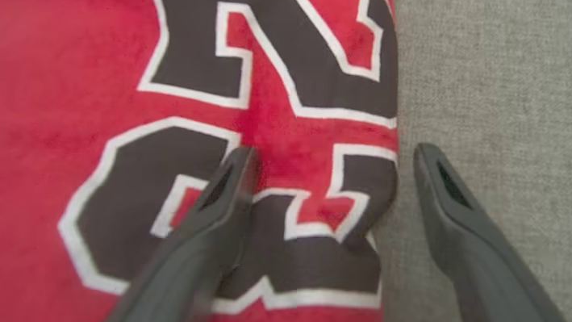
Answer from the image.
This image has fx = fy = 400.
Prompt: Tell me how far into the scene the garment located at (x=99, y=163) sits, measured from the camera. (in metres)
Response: Its depth is about 0.105m.

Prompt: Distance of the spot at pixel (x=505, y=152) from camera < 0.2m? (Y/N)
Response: Y

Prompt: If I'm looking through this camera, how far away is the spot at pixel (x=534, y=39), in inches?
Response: Roughly 4.5in from the viewpoint.

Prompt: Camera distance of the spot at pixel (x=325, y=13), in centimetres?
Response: It's 11.0cm away.

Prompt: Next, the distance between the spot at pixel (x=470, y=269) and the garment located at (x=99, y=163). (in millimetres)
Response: I'd say 89mm.

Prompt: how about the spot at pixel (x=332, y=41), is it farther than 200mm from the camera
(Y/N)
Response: N

